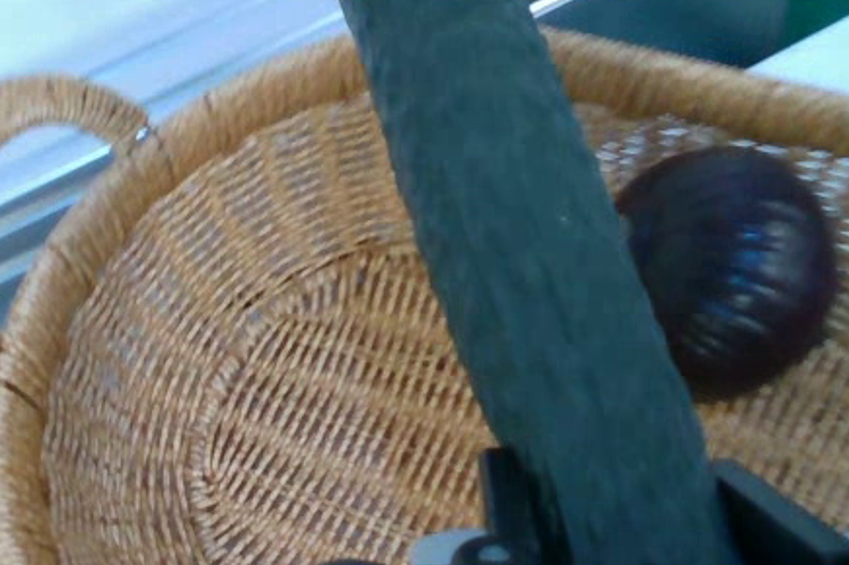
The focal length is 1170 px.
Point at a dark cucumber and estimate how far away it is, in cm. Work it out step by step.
Position in the image: (520, 234)
Endpoints: (444, 309), (625, 241)
Size in pixels = sqrt((625 - 444)^2 + (309 - 241)^2) = 193 px
Real size: about 2.9 cm
Distance from the camera = focal length * real size / size in pixels = 1170 * 2.9 / 193 = 17.6 cm
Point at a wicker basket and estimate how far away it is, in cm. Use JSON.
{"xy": [170, 371], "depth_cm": 42.4}
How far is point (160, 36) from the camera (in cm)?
53.5
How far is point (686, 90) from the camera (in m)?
0.393
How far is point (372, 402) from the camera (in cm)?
41.8
